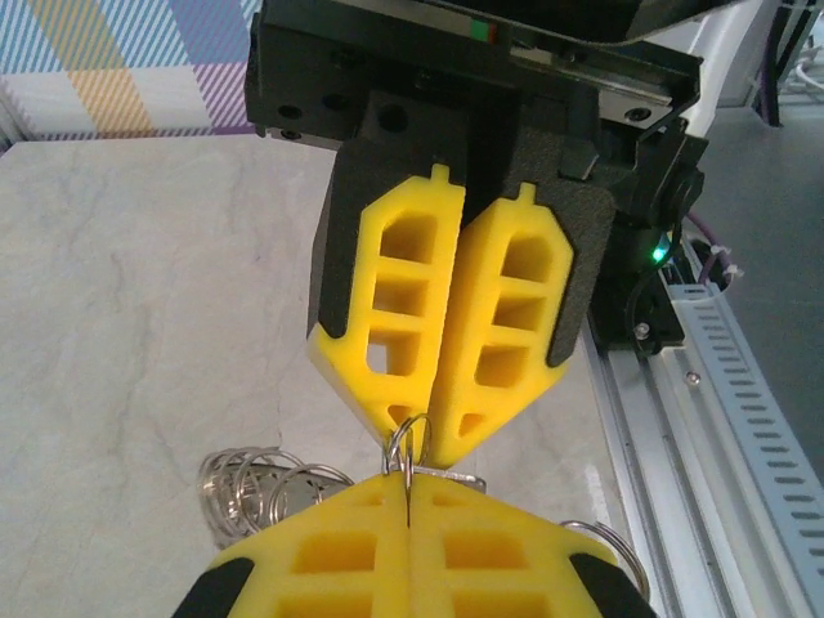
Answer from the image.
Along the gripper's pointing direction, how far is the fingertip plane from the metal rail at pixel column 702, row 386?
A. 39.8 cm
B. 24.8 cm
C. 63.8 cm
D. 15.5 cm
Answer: B
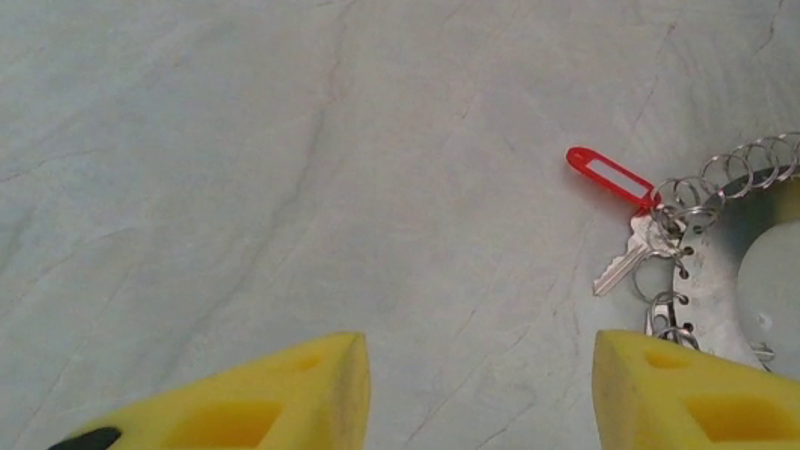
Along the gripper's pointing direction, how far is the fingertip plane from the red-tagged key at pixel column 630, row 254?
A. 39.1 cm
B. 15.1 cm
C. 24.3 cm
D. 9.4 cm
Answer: B
